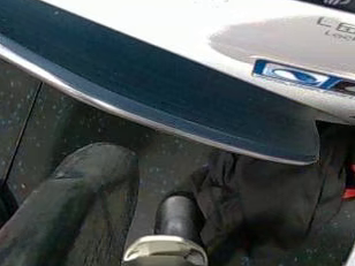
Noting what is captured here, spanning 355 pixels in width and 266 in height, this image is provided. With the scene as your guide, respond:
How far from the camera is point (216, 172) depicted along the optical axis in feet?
2.011

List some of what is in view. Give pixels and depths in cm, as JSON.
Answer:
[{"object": "dark rag", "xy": [265, 199], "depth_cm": 58.8}]

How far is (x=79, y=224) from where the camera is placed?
0.226 feet

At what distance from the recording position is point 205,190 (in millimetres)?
623

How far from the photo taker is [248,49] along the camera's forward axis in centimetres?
13.3

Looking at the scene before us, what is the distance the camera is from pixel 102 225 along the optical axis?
0.254ft

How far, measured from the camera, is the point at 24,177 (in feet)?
2.264

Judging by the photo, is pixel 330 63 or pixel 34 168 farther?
pixel 34 168

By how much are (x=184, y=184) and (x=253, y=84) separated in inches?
18.73

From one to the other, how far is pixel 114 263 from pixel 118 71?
81mm

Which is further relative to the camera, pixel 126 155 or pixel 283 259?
pixel 283 259

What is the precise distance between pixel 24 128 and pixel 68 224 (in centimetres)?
64.9

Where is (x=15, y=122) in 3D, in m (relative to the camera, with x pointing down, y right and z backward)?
(-0.016, -0.227, -0.690)

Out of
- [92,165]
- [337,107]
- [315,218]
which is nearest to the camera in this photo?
[92,165]

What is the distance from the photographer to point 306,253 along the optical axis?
0.628 metres

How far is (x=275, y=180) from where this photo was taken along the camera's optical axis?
0.578 meters

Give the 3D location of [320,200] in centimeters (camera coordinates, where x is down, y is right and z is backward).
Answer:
(8.8, 18.5, -59.2)

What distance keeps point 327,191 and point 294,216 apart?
55mm
